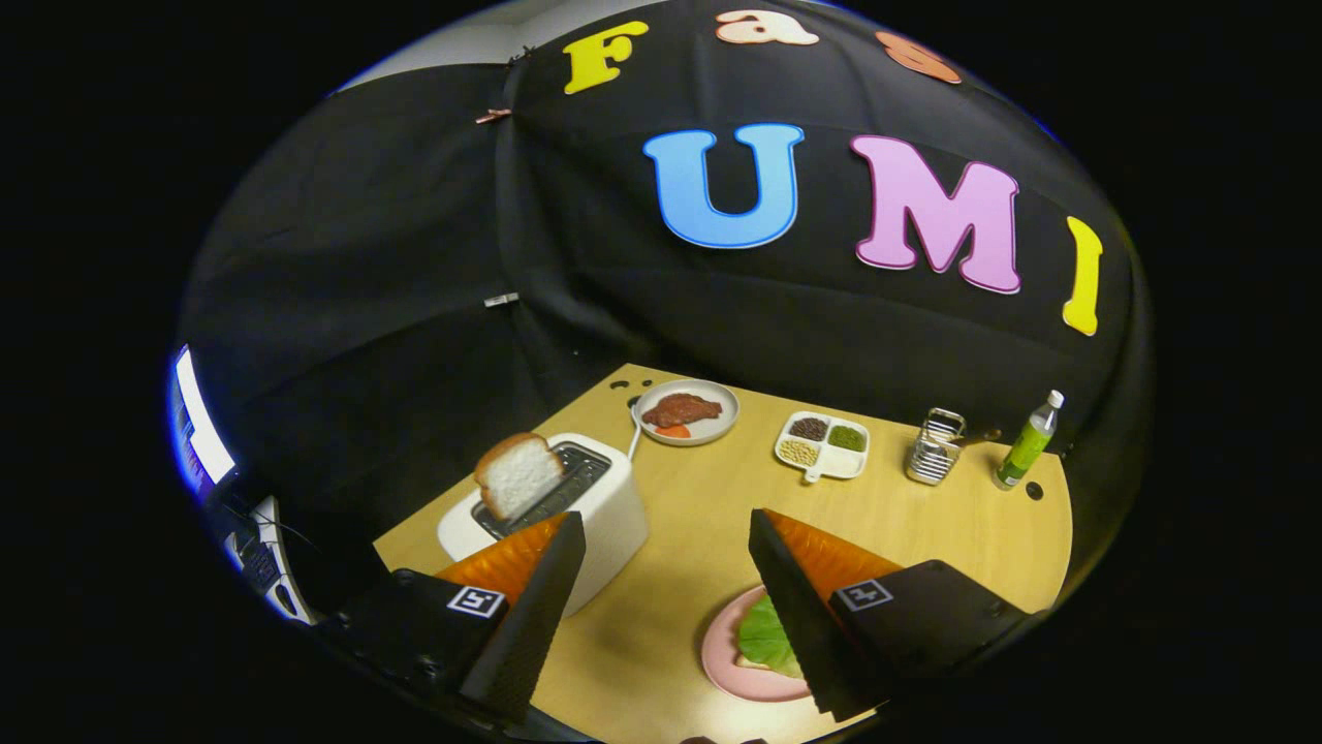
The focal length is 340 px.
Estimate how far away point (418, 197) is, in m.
0.536
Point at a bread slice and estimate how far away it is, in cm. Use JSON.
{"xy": [516, 474], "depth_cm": 26.9}
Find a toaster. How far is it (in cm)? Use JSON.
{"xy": [610, 505], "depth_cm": 29.4}
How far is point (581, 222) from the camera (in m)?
0.747
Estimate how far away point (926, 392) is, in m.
0.562
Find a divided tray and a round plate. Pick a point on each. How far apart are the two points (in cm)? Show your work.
Divided tray: pixel (826, 465), depth: about 48.2 cm
Round plate: pixel (724, 398), depth: about 69.6 cm
Difference in the image plane: about 17.7 cm
Depth difference = 69.6 - 48.2 = 21.4 cm
Distance = sqrt(difference in the image plane^2 + depth difference^2) = sqrt(17.7^2 + 21.4^2) = 27.8 cm
